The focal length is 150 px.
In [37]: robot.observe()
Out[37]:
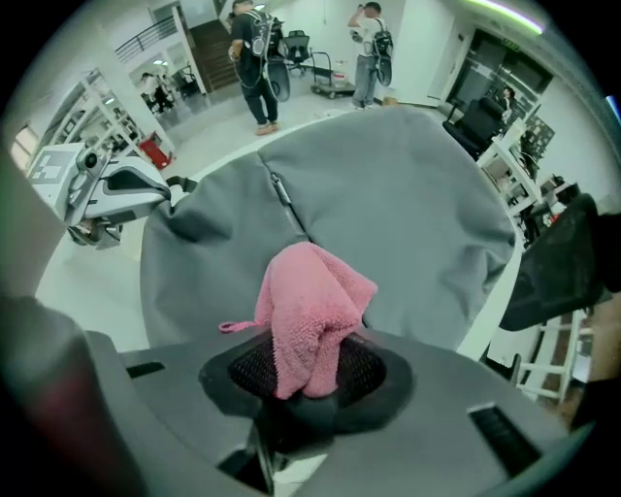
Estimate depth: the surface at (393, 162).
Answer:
14.7 cm
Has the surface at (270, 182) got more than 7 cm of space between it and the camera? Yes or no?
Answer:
Yes
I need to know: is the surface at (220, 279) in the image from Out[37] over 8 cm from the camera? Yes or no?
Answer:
Yes
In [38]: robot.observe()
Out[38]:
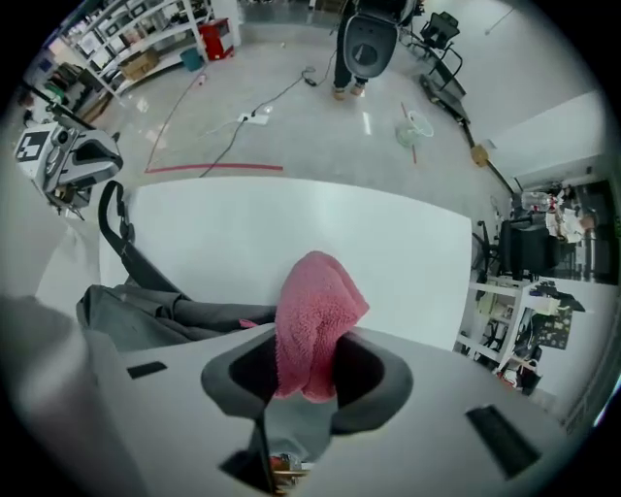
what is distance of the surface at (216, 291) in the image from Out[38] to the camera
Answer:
18.0 cm
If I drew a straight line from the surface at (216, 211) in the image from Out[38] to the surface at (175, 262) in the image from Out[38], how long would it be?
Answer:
10.0 cm
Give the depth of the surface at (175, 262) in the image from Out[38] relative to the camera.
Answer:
17.0 cm
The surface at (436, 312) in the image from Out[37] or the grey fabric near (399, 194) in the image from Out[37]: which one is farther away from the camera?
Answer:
The grey fabric near (399, 194) in the image from Out[37]
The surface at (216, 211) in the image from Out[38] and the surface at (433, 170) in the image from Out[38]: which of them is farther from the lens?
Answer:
The surface at (433, 170) in the image from Out[38]
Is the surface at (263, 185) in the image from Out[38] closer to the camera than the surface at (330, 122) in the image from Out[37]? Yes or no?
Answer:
No
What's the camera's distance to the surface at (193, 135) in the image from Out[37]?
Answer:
166.5 cm
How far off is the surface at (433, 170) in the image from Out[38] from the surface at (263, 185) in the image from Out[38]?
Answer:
179.1 cm
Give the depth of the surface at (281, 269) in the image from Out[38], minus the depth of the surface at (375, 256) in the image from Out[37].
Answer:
6.1 cm
